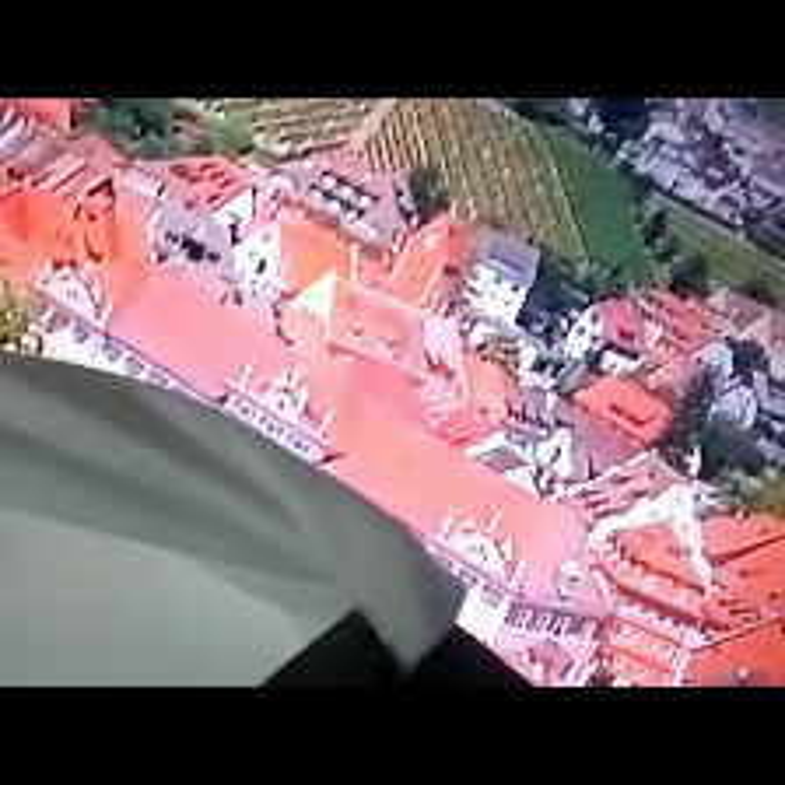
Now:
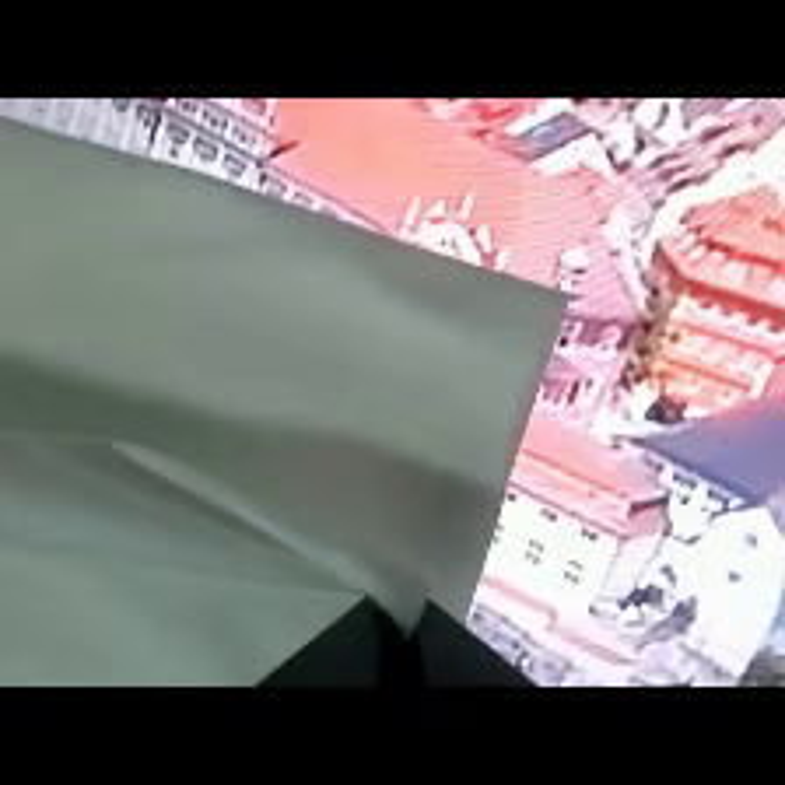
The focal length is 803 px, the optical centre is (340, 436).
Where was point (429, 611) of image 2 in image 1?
on the gripper
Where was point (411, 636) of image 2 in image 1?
on the gripper
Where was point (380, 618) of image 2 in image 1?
on the gripper
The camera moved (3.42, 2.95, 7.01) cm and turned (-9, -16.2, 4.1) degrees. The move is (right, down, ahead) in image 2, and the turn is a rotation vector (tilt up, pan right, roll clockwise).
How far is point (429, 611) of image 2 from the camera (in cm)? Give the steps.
Match in image 1: it moves with the camera, so can't triangulate
Depth ~ 17.6 cm
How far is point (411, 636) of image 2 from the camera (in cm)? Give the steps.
Match in image 1: it moves with the camera, so can't triangulate
Depth ~ 16.7 cm
